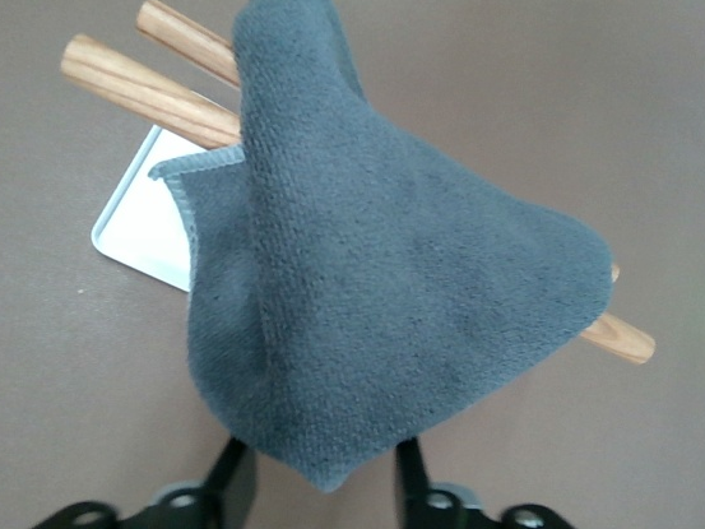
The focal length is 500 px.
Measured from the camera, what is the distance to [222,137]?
0.155m

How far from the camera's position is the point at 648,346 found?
0.196 meters

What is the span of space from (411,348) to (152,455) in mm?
180

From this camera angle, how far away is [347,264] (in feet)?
0.418

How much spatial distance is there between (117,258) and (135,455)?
0.327 feet

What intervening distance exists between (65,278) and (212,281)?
151mm

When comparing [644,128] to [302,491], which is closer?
[302,491]

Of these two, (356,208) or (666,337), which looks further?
(666,337)

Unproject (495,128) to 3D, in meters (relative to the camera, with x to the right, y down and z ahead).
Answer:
(0.103, -0.098, 0.356)

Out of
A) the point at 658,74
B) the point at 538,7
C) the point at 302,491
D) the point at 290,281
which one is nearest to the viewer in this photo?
the point at 290,281

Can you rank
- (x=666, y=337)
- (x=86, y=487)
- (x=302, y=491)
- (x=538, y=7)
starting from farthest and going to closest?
1. (x=538, y=7)
2. (x=666, y=337)
3. (x=302, y=491)
4. (x=86, y=487)

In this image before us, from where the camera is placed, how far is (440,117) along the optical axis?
0.342 metres

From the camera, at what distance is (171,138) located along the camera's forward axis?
10.93 inches

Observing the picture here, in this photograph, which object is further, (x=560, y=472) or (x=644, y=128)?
(x=644, y=128)

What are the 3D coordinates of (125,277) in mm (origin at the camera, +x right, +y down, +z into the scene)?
(-118, 7, 258)

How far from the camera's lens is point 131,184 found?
0.266m

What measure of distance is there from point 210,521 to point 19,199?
215 mm

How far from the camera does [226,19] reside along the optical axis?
1.006 feet

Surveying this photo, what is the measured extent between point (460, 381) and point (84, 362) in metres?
0.198

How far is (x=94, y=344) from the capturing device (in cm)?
24.7

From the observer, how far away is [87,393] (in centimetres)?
24.2

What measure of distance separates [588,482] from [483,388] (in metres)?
0.251

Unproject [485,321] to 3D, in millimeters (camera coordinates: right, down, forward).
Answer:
(37, 16, 136)
